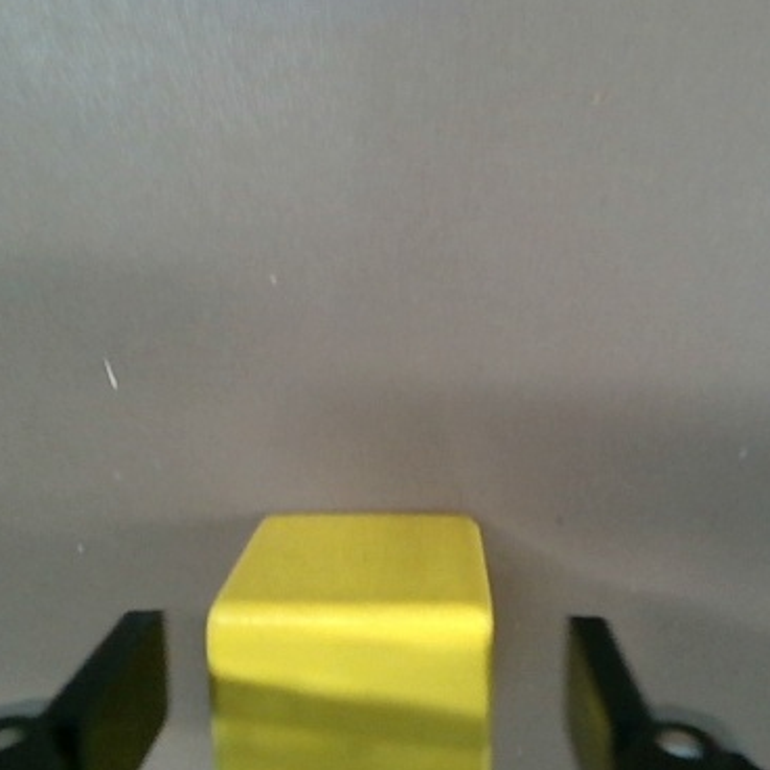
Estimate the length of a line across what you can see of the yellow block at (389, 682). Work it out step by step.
Actual size ≈ 4.8 cm
Edge pixels: (210, 682), (492, 682)
Size in pixels = 492 - 210 = 282 px
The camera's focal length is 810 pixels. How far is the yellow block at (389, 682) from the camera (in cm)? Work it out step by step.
Distance = focal length · actual size / size in pixels = 810 · 4.8 / 282 = 13.8 cm
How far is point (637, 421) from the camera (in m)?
0.18
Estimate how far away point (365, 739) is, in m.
0.14
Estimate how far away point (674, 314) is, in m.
0.18
